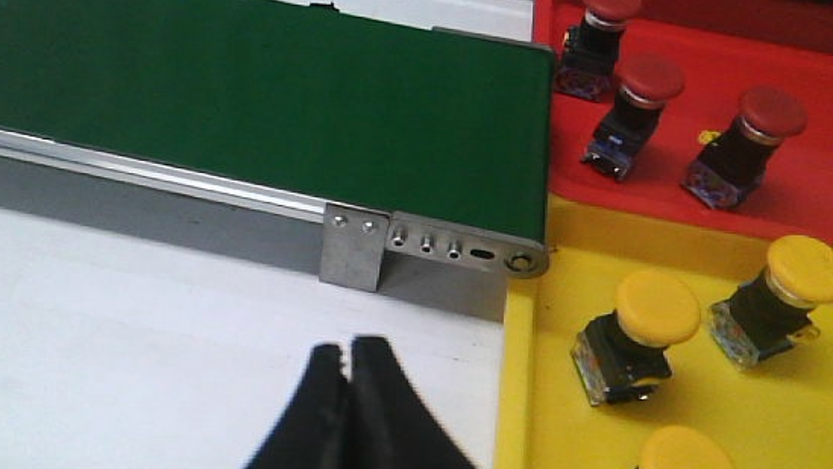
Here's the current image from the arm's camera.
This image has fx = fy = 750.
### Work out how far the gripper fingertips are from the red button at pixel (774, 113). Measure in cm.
39.4

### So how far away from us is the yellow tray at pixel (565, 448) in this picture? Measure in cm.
36.9

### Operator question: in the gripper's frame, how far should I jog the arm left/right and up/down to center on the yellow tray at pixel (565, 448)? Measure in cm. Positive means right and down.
(10.5, 17.5)

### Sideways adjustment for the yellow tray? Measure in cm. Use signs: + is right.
10.5

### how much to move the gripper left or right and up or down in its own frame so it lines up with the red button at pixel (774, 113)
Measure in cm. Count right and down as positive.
(23.5, 3.4)

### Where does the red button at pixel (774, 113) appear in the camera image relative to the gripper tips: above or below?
above

